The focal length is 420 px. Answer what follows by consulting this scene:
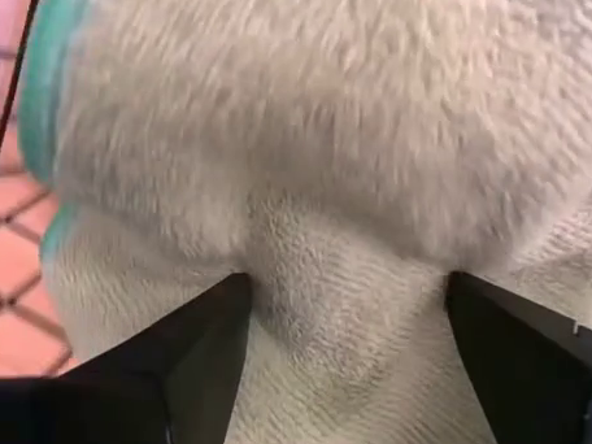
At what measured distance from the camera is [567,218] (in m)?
0.100

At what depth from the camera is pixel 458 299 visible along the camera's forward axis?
0.320ft

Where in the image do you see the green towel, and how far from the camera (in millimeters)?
[342,265], 103 millimeters

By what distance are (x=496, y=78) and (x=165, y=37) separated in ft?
0.239

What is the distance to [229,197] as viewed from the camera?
0.105m

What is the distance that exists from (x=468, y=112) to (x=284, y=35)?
0.141ft

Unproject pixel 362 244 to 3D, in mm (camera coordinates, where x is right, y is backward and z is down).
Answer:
(17, -104, 6)

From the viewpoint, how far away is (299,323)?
0.107 metres

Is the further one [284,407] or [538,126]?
[284,407]

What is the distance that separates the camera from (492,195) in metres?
0.094

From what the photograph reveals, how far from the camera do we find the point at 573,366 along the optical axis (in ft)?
0.199

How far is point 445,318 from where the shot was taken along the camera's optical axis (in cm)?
11.0

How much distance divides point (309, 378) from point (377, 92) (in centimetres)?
7.4

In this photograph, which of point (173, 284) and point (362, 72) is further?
point (173, 284)

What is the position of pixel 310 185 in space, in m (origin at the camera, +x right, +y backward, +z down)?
(0.004, -0.100, -0.009)

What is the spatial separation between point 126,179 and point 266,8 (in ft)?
0.169

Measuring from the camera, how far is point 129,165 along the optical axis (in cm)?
10.2

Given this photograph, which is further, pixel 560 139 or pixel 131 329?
pixel 131 329
